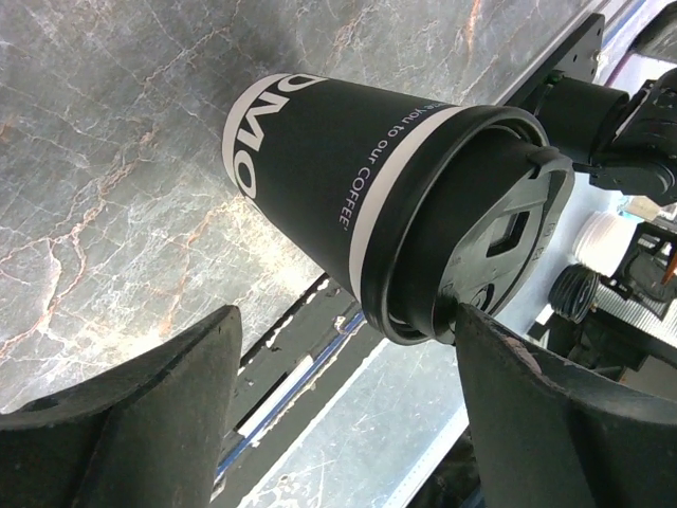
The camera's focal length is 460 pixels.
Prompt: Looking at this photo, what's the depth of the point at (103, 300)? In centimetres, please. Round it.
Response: Around 20 centimetres.

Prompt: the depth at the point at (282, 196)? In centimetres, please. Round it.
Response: 16 centimetres from the camera.

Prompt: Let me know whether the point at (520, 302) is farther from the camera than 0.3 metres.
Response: yep

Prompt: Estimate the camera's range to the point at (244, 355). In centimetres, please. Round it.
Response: That's 28 centimetres.

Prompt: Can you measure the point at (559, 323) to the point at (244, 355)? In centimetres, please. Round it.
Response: Roughly 68 centimetres.

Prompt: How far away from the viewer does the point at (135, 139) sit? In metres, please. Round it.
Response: Depth: 0.17 metres.

